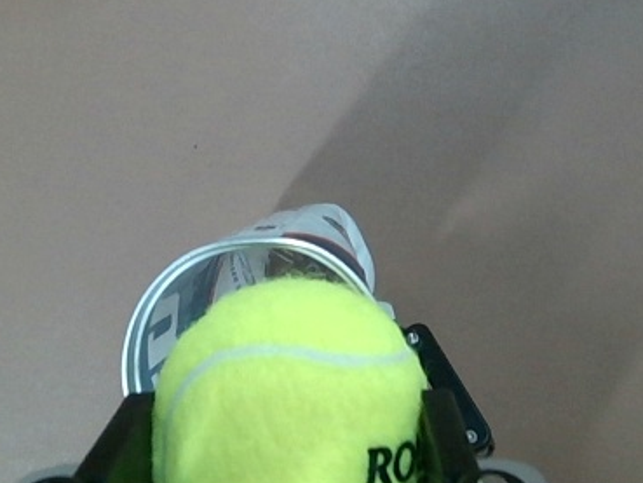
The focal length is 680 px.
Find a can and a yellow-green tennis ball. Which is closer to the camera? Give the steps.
Can: at (316, 241), depth ≈ 19.7 cm
Yellow-green tennis ball: at (288, 396), depth ≈ 13.0 cm
Depths: 13.0 < 19.7
Closer to the camera: yellow-green tennis ball
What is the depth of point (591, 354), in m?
0.395
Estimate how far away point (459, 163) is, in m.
0.392
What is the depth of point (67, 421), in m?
0.394
